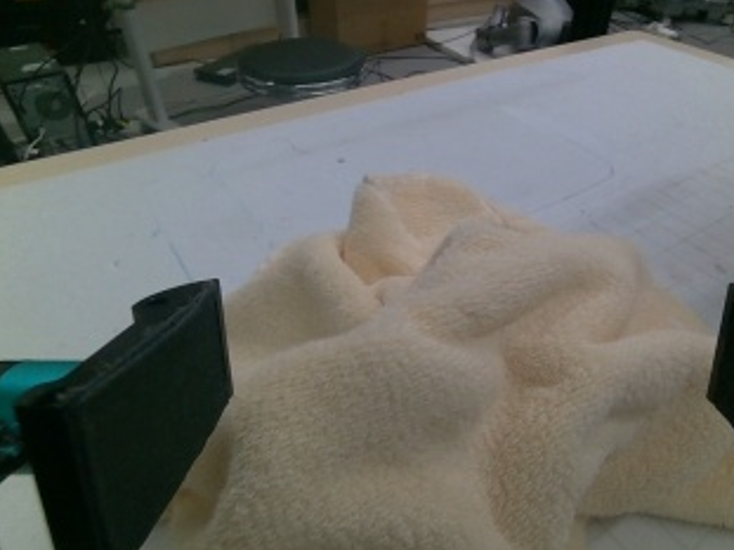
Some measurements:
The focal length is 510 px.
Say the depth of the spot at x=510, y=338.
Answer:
Close to 15.5 centimeters.
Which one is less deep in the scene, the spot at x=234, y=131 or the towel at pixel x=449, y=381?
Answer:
The towel at pixel x=449, y=381 is nearer the lens.
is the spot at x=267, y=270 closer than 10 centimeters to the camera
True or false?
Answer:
False.
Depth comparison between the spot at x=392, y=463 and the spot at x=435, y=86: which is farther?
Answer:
It would be the spot at x=435, y=86.
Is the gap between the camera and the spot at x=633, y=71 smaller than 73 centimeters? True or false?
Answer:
True.
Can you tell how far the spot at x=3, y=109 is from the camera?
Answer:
I'd estimate 151.3 centimeters.
